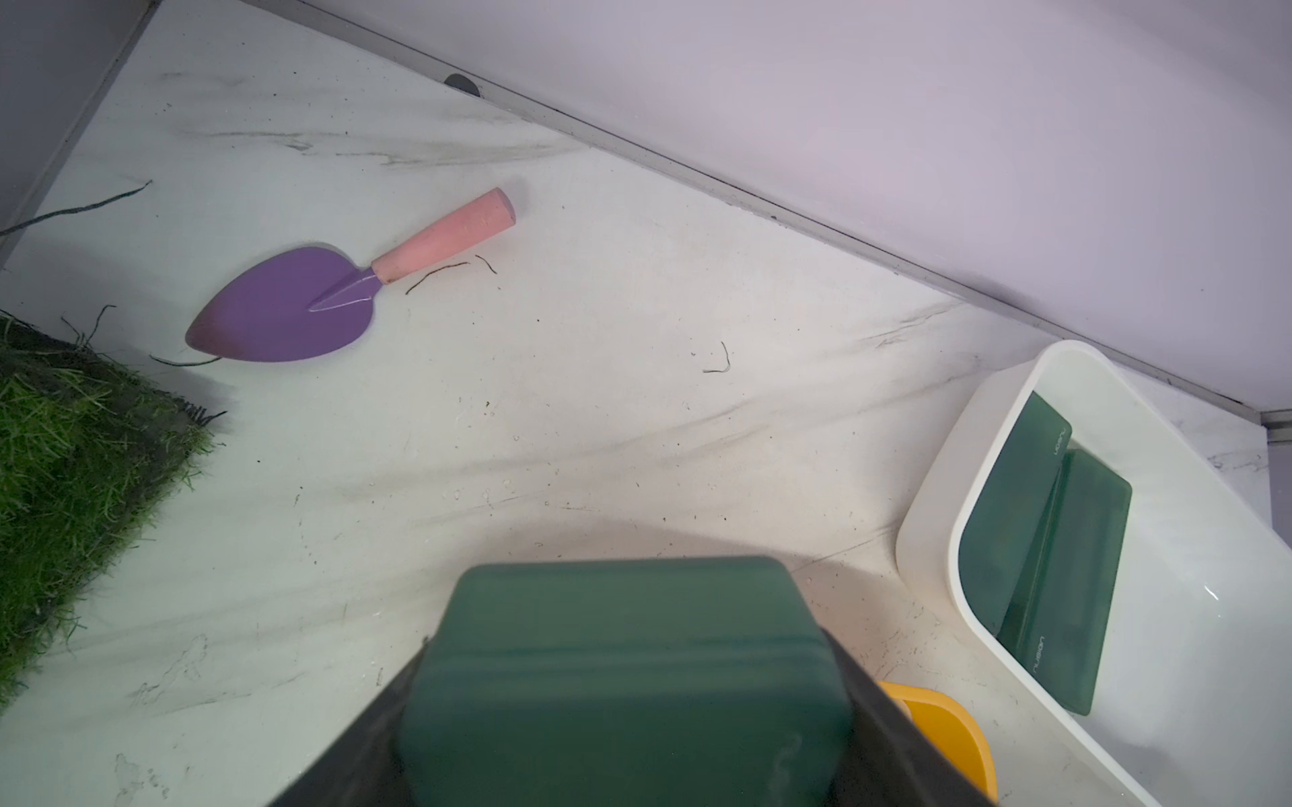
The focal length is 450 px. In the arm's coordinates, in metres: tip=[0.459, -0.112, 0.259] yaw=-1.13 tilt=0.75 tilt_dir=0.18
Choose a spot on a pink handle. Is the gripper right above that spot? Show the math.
Pink handle: pixel (447, 235)
Going straight down, the gripper lands at: (556, 559)
Error right in the picture ≈ -0.085 m
Error up in the picture ≈ 0.204 m
Picture right, in the arm's axes = (cos(yaw), sin(yaw)) = (cos(-1.13), sin(-1.13)) = (0.427, -0.904)
Picture up, in the arm's axes = (-sin(yaw), cos(yaw)) = (0.904, 0.427)
Move = error right * picture right + error up * picture up = -0.085 * (0.427, -0.904) + 0.204 * (0.904, 0.427) = (0.148, 0.164) m
Target = tip + move = (0.459, -0.112) + (0.148, 0.164) = (0.607, 0.052) m
Distance to move = sqrt(0.148^2 + 0.164^2) = 0.221 m
Lined up (within 0.02 m)? 0.221 >= 0.02, so no
